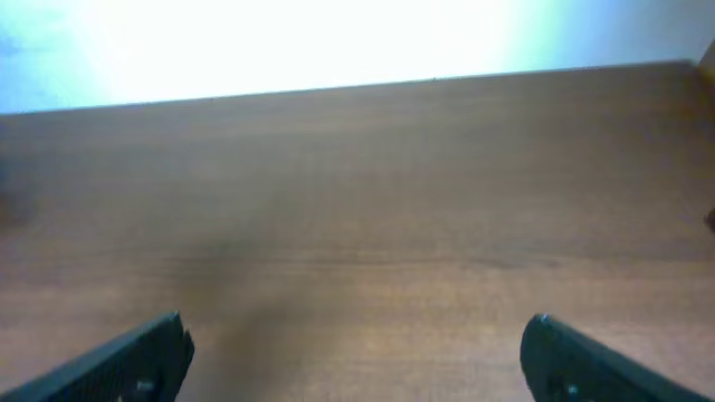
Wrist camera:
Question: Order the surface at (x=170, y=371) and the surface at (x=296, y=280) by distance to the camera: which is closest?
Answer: surface at (x=170, y=371)

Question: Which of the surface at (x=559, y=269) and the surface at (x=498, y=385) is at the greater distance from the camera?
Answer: surface at (x=559, y=269)

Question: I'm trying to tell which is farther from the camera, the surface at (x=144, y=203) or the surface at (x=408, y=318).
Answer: surface at (x=144, y=203)

